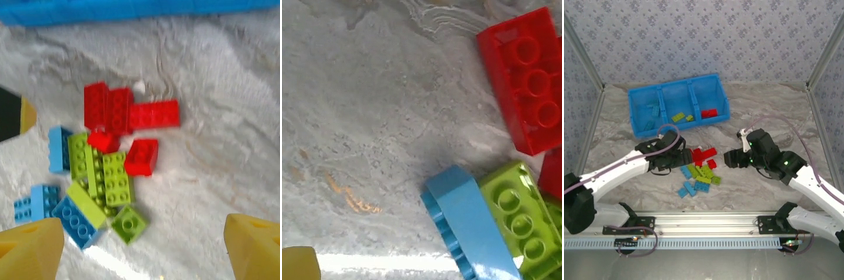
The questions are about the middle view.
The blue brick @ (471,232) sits 2.3 inches from the gripper's fingertips.
